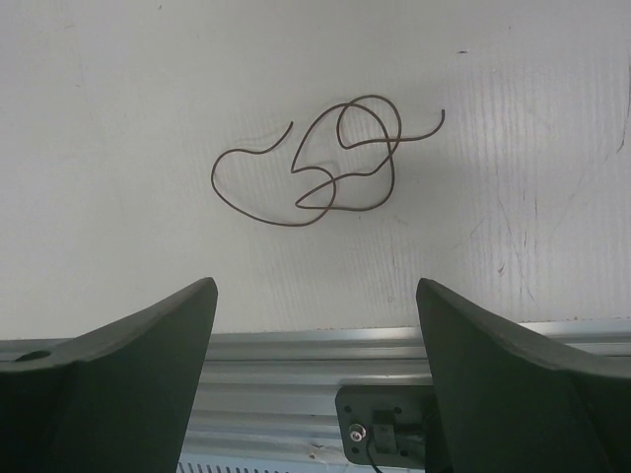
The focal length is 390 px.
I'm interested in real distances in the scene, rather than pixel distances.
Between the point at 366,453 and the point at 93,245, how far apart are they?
30.5cm

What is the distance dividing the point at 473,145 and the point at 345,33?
0.360 ft

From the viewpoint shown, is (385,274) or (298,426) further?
(298,426)

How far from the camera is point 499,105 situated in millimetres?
234

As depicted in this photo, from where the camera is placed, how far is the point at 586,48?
0.216 metres

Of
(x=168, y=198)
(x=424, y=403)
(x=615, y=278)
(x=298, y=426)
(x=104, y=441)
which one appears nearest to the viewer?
(x=104, y=441)

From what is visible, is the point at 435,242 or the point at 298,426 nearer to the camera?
the point at 435,242

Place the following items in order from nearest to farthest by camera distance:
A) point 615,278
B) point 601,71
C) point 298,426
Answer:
1. point 601,71
2. point 615,278
3. point 298,426

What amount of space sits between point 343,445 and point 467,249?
0.200m

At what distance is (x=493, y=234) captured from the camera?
255 millimetres

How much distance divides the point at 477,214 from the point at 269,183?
0.486 feet

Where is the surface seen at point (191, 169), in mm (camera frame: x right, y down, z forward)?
(-99, -57, 303)

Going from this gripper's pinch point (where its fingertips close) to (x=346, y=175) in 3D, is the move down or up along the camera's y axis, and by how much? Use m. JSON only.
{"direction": "up", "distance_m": 0.063}

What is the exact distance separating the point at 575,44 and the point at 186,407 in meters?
0.267

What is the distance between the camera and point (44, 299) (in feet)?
1.272

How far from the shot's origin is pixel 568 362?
68 millimetres

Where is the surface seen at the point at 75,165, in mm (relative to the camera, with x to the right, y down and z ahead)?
(-211, -67, 333)

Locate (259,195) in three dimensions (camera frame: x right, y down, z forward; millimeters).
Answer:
(-43, -35, 293)

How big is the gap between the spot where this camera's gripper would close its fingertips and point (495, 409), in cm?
8.0

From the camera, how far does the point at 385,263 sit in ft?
0.920

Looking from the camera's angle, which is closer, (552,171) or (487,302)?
(552,171)

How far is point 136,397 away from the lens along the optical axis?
0.085 metres

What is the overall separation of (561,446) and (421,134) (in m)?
0.216

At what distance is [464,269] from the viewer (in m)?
0.266

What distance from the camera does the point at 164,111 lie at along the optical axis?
0.972 feet

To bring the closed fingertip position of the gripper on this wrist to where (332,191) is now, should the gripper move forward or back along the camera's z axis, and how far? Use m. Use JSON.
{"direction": "forward", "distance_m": 0.127}

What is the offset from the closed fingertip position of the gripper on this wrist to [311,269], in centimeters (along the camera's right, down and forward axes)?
(-0.3, 0.4, 14.8)
